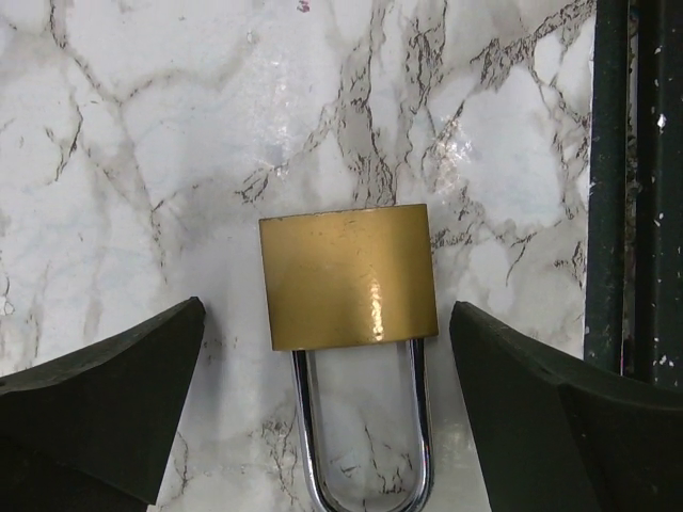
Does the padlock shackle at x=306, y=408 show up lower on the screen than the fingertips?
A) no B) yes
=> B) yes
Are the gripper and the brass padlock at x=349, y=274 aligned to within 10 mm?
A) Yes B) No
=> B) No
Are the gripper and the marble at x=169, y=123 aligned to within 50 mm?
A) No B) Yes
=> A) No
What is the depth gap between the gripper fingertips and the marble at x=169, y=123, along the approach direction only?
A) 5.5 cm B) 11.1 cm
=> A) 5.5 cm
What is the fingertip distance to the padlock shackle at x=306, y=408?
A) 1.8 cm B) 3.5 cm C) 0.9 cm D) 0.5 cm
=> B) 3.5 cm
